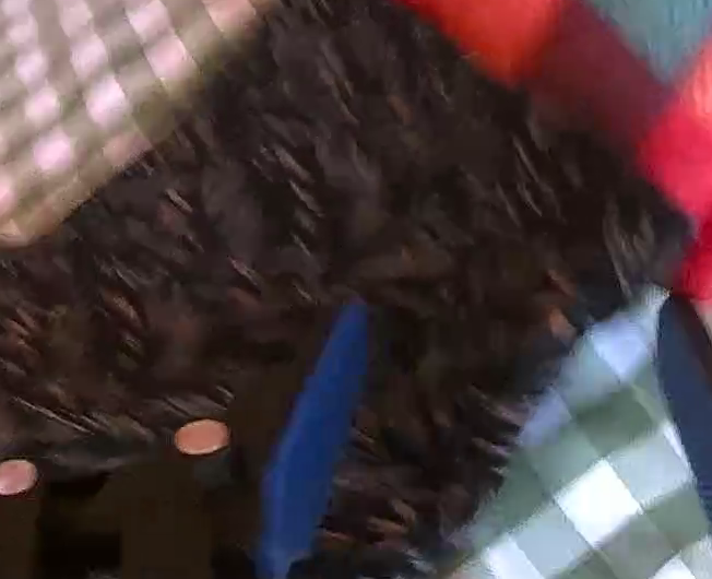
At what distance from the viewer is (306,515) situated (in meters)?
0.088

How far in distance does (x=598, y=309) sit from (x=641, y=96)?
0.057 meters

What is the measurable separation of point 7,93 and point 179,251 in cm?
16.5

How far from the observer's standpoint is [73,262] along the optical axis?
23.1cm

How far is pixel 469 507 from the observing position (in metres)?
0.166

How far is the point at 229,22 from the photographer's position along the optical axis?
276 mm

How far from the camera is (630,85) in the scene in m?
0.160

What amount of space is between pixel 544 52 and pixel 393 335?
91 millimetres

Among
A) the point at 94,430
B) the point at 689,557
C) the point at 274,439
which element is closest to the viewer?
the point at 274,439

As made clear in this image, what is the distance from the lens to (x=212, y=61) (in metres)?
0.270

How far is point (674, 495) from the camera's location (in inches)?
6.35

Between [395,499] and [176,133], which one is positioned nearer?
[395,499]

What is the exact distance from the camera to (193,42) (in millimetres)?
278

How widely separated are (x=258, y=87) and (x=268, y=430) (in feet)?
0.573

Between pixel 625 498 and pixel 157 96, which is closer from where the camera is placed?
pixel 625 498

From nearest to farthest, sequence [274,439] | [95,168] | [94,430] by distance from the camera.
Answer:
[274,439] < [94,430] < [95,168]

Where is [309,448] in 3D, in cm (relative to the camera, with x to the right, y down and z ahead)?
(-0.7, 2.2, 9.3)

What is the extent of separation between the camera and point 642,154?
16.0 cm

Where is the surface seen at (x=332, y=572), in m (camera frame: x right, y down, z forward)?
(-0.009, 0.074, 0.165)

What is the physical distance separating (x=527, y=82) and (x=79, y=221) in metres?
0.168

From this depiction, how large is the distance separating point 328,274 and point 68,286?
0.325ft

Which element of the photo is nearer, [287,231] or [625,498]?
[625,498]

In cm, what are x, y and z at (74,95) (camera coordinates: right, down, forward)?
(-13.4, -8.1, 28.4)
